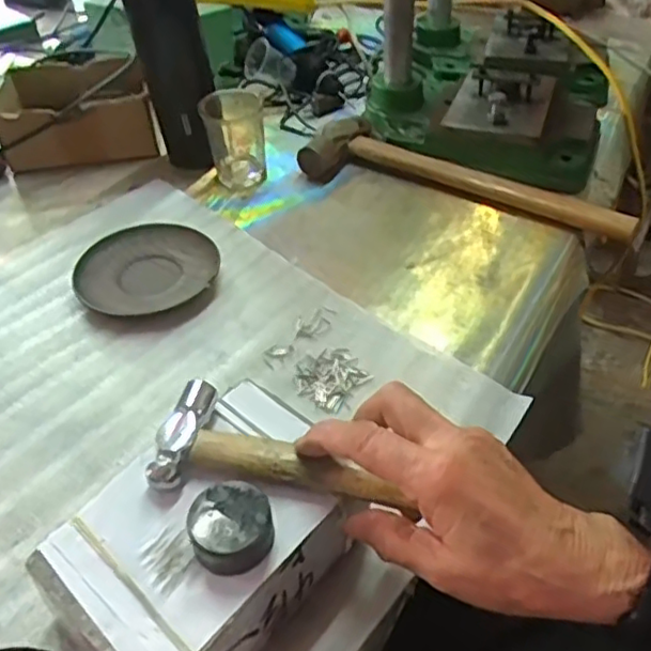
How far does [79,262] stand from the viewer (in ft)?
1.862

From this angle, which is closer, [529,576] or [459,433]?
[529,576]

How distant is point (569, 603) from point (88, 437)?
306 mm

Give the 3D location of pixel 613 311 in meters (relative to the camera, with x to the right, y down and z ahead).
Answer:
(0.579, -0.028, 1.346)

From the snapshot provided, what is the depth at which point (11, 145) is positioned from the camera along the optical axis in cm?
68.6

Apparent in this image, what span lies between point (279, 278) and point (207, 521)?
277mm

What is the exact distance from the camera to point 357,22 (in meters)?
1.028

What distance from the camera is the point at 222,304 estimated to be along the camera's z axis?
540mm

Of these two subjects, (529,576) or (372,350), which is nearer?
(529,576)

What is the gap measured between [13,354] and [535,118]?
51.5 centimetres

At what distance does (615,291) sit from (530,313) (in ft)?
3.150

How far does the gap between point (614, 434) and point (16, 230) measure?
919 mm

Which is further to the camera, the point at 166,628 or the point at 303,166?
the point at 303,166

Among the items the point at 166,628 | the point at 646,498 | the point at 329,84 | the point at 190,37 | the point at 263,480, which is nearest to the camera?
the point at 646,498

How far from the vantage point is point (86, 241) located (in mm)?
593

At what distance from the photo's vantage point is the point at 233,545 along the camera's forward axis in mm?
308

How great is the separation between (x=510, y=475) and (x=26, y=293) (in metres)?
0.416

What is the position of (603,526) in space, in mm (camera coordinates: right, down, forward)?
(124, 90, 304)

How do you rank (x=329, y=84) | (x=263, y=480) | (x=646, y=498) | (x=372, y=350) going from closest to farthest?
(x=646, y=498) → (x=263, y=480) → (x=372, y=350) → (x=329, y=84)

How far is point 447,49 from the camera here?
84.6 centimetres

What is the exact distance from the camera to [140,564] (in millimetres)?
324

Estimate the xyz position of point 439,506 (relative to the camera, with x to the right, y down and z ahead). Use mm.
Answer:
(49, 77, 292)

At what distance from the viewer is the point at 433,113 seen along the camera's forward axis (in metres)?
0.741
